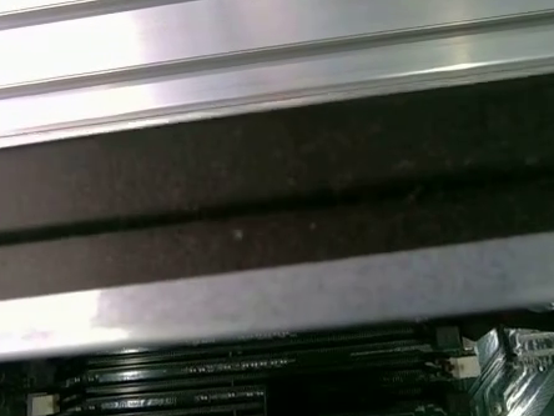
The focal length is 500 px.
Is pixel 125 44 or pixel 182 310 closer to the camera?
pixel 182 310

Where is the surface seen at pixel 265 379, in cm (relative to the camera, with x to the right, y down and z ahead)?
(-0.4, 6.2, 18.1)

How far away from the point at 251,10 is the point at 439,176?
0.213 m

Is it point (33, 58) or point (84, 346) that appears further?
point (33, 58)

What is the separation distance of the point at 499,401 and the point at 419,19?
16.3 cm

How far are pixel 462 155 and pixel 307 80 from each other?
19.4 cm

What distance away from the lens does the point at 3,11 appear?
24.0 cm

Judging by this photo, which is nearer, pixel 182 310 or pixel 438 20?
pixel 182 310

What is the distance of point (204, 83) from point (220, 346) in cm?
11.9

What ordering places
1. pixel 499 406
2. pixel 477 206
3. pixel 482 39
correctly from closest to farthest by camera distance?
1. pixel 477 206
2. pixel 499 406
3. pixel 482 39

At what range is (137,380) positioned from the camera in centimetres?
18.3

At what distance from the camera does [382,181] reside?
0.039m

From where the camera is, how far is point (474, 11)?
0.732 ft

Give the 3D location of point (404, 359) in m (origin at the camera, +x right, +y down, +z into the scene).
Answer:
(0.045, 0.054, 0.176)

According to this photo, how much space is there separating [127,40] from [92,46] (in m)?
0.018

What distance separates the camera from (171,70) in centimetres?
23.0

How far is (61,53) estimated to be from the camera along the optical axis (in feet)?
0.771

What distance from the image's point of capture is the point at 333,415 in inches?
6.92

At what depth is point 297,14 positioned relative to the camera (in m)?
0.229

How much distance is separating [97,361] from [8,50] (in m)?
0.159

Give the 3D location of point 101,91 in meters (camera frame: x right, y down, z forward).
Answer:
(-0.083, -0.055, 0.232)

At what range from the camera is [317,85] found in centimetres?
22.5

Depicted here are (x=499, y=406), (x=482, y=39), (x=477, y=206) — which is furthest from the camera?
(x=482, y=39)
